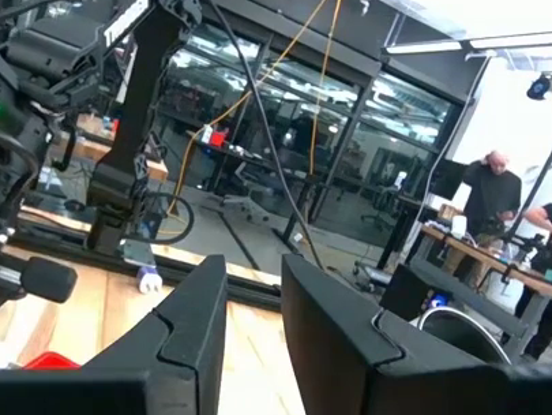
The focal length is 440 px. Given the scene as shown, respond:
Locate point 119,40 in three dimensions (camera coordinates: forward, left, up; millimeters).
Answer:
(432, 159, 170)

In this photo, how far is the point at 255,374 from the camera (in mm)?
555

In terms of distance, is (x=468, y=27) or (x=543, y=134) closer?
(x=543, y=134)

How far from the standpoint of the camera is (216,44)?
4155 mm

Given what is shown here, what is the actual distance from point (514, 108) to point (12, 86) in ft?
16.670

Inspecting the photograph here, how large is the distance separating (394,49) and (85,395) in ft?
17.005

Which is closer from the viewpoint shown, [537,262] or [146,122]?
[146,122]

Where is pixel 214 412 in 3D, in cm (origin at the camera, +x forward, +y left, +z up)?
(8.4, 1.2, -3.9)

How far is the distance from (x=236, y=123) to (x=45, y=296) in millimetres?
4021

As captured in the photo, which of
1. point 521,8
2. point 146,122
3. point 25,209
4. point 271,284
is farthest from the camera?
point 521,8

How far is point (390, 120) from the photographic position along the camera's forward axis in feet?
16.253

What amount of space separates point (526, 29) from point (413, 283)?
8.603 ft

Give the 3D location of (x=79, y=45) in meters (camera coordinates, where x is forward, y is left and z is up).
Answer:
(0.361, 0.168, 0.139)

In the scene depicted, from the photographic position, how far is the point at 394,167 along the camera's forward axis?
505.8 cm

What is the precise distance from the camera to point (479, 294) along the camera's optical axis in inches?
132.97

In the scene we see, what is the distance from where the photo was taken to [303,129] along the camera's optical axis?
15.567ft

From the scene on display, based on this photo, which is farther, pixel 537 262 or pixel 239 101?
pixel 239 101

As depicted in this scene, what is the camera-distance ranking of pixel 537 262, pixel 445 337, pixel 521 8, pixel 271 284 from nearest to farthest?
pixel 445 337 < pixel 271 284 < pixel 537 262 < pixel 521 8

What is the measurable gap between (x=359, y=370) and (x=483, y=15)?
5.027m

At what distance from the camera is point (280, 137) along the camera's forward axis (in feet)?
15.430

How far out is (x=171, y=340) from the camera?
0.064 meters

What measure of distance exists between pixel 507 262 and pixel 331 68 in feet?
8.163

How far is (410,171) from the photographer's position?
5099mm
